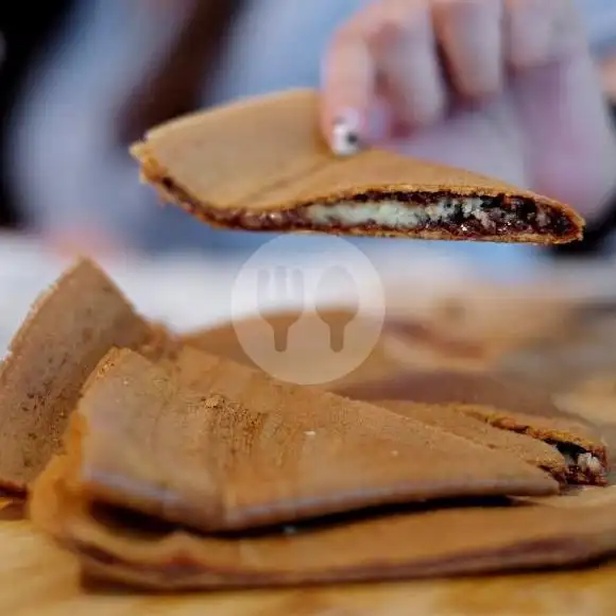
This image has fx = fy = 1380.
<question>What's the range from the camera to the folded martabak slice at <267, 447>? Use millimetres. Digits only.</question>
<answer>309</answer>
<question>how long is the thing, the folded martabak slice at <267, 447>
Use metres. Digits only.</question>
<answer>0.105</answer>
